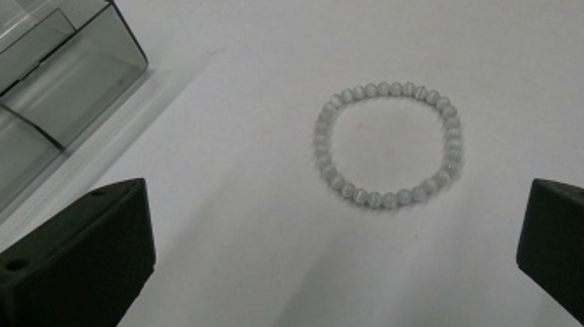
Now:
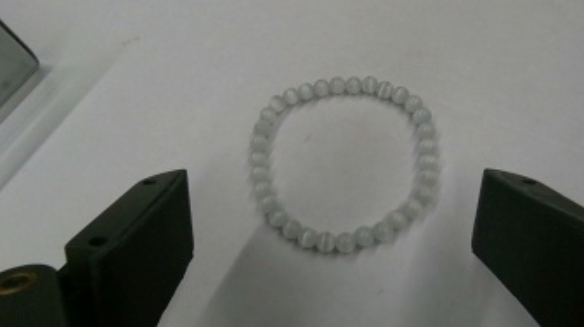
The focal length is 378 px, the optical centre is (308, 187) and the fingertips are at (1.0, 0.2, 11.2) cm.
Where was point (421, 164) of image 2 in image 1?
[448, 146]
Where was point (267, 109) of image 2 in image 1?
[329, 104]
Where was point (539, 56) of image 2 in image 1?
[545, 69]
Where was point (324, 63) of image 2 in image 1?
[373, 71]
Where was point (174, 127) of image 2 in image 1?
[253, 115]
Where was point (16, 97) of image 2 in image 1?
[128, 92]
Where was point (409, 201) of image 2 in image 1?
[440, 172]
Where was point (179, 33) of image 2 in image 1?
[256, 47]
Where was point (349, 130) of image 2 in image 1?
[392, 121]
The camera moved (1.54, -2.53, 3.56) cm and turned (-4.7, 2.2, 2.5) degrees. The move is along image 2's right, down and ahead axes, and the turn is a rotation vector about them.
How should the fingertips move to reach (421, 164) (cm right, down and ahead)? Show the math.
Match in image 1: (448, 146)
Lens distortion: small
Corrected for the turn = (448, 146) rotated by (4.7, -2.2, -2.5) degrees = (431, 109)
Parallax in y = 109 - 164 = -55 px
Pixels from centre = 109 - 187 = -78 px
Depth = (focal length * move down - pixels from centre * move ahead) / parallax = (378 * (-2.53) - (-78) * 3.56) / (-55) = (-956.34 - (-277.68)) / (-55) = -678.66 / (-55) = 12.3 cm
Right of the camera = (x - centre x) * depth / focal length = (421 - 308) * 12.3 / 378 = 3.7 cm
Down from the camera = (y - centre y) * depth / focal length = (164 - 187) * 12.3 / 378 = -0.7 cm
From the fingertips = (right, down, depth) - fingertips = (3.7, -0.7, 12.3) - (1.0, 0.2, 11.2) = (2.7, -0.9, 1.1) cm
Is that point where the fingertips would close? maybe
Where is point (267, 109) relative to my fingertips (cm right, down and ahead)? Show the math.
Match in image 1: (329, 104)
Lens distortion: small
Corrected for the turn = (329, 104) rotated by (4.7, -2.2, -2.5) degrees = (310, 70)
Parallax in x = 310 - 267 = 43 px
Pixels from centre = 310 - 308 = 2 px
Depth = (focal length * move right - pixels from centre * move ahead) / parallax = (378 * 1.54 - 2 * 3.56) / 43 = (582.12 - 7.12) / 43 = 575 / 43 = 13.4 cm
Right of the camera = (x - centre x) * depth / focal length = (267 - 308) * 13.4 / 378 = -1.5 cm
Down from the camera = (y - centre y) * depth / focal length = (109 - 187) * 13.4 / 378 = -2.8 cm
From the fingertips = (right, down, depth) - fingertips = (-1.5, -2.8, 13.4) - (1.0, 0.2, 11.2) = (-2.5, -3.0, 2.2) cm
Is that point where the fingertips would close? no
